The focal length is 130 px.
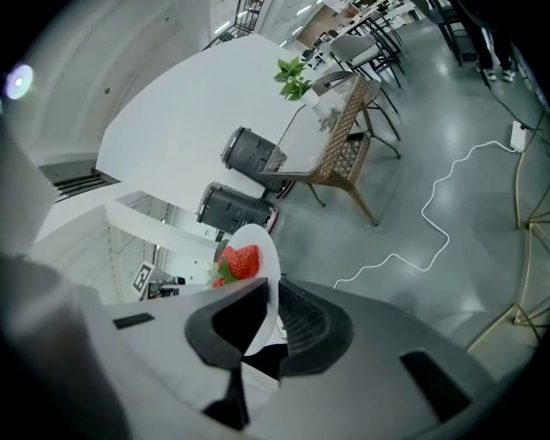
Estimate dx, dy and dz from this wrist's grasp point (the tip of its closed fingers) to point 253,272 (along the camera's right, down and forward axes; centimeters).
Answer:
(-1.6, 0.9, 3.1)

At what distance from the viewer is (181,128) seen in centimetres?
153.1

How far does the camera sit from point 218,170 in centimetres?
196.9

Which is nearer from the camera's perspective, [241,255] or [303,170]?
[241,255]

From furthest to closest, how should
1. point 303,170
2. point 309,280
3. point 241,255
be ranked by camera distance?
point 309,280
point 303,170
point 241,255

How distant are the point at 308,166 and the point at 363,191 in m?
0.700

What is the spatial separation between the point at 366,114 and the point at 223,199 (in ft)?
5.343

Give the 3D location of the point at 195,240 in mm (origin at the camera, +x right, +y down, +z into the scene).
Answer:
(-1082, 313, 1620)

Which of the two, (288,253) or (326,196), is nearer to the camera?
(326,196)

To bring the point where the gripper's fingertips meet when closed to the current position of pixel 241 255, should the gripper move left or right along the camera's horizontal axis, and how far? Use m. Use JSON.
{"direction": "left", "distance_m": 0.031}

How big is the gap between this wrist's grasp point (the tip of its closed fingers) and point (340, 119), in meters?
0.548

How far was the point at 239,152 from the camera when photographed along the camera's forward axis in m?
1.501

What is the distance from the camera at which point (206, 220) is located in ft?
5.313

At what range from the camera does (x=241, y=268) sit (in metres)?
0.139

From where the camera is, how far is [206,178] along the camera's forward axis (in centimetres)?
198.2

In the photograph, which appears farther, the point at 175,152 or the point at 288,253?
the point at 175,152

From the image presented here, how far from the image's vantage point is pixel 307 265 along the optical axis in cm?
109.9

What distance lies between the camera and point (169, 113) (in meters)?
1.365

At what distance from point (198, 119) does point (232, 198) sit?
4.539 ft

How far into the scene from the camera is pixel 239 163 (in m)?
1.571

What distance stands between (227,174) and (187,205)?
0.949 metres

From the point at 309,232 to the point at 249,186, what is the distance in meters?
1.425

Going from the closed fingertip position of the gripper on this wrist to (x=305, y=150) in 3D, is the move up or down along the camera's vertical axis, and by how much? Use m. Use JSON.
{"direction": "up", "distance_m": 0.354}

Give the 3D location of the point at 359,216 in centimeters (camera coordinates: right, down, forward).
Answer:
(61.9, -1.0, 84.1)

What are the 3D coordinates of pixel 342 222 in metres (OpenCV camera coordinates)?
(0.538, 0.037, 0.953)

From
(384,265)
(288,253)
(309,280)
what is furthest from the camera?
(288,253)

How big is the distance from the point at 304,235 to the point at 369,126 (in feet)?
3.382
